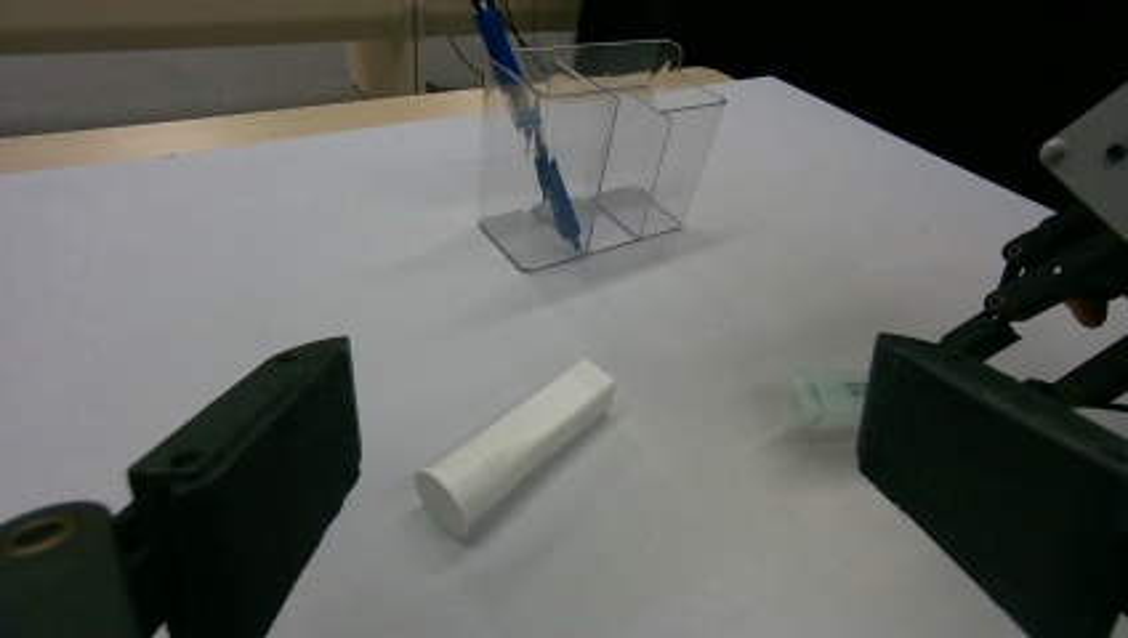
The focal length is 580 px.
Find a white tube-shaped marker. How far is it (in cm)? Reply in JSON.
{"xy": [466, 482], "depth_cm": 19.6}
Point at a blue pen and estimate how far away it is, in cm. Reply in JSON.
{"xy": [490, 27], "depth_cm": 27.9}
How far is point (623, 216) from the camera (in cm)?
34.0
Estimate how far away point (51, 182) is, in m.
0.33
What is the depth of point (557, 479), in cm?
22.8
